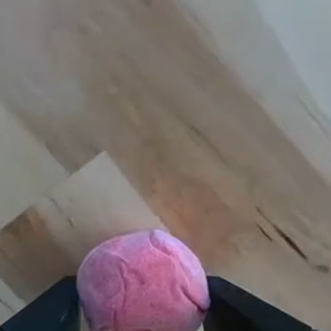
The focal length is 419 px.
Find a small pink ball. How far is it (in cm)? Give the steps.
Pixel: (143, 289)
Edge pixels: (84, 311), (205, 277)
Size in the image = √((205 - 84)² + (311 - 277)²) = 126 px
Real size ≈ 3.0 cm
Distance from the camera = focal length × real size / size in the image = 419 × 3.0 / 126 = 10.0 cm
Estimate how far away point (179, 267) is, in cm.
9.5
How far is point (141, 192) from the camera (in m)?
0.10
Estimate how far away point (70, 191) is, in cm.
10.4
